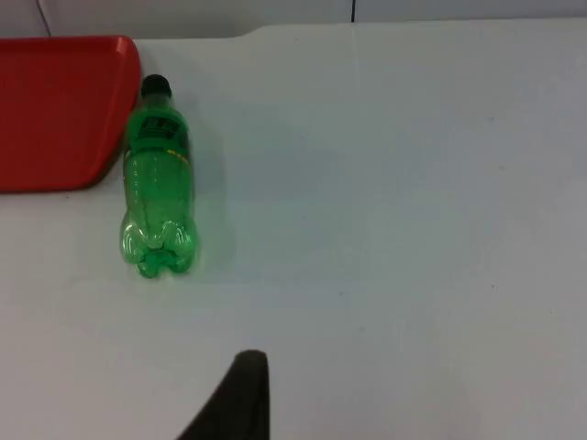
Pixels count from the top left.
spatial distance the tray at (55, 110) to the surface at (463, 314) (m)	0.472
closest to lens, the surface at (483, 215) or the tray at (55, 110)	surface at (483, 215)
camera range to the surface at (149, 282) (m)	0.473
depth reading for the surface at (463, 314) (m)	0.448
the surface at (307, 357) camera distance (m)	0.426
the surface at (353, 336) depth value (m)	0.437
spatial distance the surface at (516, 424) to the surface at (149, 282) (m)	0.302
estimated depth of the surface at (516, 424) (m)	0.392
